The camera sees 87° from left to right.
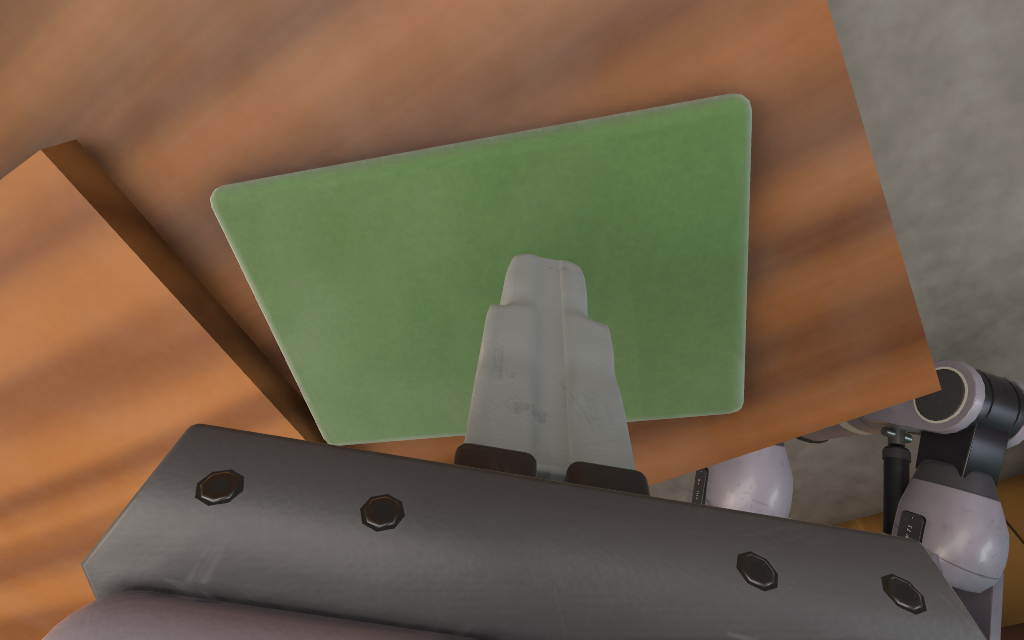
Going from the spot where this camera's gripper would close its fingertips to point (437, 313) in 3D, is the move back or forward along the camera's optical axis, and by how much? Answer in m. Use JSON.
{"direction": "forward", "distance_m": 0.044}

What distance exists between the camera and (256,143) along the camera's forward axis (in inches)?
7.23

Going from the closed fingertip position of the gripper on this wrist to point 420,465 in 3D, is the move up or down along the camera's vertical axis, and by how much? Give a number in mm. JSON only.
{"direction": "down", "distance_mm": 23}

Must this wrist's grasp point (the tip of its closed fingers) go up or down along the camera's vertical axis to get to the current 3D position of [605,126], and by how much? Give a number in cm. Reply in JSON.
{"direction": "up", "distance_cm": 5.2}

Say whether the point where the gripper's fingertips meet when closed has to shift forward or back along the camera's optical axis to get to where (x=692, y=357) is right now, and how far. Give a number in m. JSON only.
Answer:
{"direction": "forward", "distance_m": 0.044}

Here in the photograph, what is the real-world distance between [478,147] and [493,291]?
0.163 ft

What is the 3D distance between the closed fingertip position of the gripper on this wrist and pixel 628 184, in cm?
4.9

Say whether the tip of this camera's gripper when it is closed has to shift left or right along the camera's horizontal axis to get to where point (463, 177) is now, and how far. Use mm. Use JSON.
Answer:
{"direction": "left", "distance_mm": 23}

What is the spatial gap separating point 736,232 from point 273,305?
16.6 cm

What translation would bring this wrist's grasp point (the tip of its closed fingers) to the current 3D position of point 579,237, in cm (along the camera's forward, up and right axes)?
(2.4, 2.2, 1.5)

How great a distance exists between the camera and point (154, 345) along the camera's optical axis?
0.214 meters

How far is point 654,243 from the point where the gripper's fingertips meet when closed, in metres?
0.049

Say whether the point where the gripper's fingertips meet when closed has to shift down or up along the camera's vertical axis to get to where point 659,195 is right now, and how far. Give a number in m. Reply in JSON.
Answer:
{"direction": "up", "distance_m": 0.033}

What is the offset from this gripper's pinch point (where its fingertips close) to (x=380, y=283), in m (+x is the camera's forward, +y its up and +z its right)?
(0.040, 0.008, -0.055)

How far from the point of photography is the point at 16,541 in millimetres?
294

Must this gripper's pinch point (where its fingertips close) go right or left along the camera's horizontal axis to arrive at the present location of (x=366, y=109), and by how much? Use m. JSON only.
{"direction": "left", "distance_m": 0.055}

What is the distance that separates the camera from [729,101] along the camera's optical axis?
155mm

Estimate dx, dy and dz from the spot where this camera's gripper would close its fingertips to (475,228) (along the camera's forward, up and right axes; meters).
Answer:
(0.026, 0.025, -0.020)

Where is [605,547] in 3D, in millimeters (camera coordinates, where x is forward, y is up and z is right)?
(61, -26, 11)

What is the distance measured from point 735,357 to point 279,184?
17.0cm
